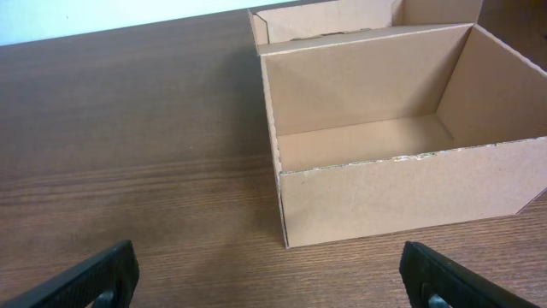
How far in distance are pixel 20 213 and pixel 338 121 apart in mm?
347

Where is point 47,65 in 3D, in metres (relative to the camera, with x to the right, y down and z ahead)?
(-0.396, -0.155, 0.486)

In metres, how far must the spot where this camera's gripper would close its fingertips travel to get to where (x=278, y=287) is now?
0.136

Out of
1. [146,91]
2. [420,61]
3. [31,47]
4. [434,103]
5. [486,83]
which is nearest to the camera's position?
[486,83]

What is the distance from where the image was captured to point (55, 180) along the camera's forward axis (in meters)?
0.306

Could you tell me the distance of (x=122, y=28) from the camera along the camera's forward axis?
1.820 ft

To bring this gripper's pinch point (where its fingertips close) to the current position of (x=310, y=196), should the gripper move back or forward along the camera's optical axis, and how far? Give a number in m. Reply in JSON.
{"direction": "forward", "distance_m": 0.077}

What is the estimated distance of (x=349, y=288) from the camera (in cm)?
20.7

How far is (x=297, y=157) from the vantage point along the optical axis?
293 mm

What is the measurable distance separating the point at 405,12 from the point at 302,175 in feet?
1.009

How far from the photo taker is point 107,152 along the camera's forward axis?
1.074 ft

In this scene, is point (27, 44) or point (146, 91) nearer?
point (146, 91)

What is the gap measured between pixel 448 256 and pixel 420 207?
0.051 m

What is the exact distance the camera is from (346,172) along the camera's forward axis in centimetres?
15.7

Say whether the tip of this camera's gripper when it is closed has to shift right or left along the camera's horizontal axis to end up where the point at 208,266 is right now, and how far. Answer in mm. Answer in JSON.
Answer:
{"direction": "left", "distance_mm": 52}

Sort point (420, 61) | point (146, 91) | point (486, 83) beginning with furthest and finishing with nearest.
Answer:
point (146, 91), point (420, 61), point (486, 83)

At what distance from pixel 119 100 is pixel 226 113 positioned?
16.8 centimetres

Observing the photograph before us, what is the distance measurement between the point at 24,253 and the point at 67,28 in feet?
1.622

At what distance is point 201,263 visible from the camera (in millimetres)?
230

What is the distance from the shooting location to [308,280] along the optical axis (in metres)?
0.214

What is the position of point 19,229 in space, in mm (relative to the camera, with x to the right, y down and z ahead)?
(-247, 75, 269)

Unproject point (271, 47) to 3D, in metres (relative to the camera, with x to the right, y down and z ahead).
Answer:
(0.000, -0.102, 0.269)

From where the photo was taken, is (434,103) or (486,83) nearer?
(486,83)

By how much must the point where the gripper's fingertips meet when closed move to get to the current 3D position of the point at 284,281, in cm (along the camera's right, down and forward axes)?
(1.0, 6.5, 12.0)

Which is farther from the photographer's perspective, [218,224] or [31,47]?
[31,47]

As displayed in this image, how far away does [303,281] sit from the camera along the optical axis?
213 mm

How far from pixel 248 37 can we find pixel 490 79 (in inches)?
14.15
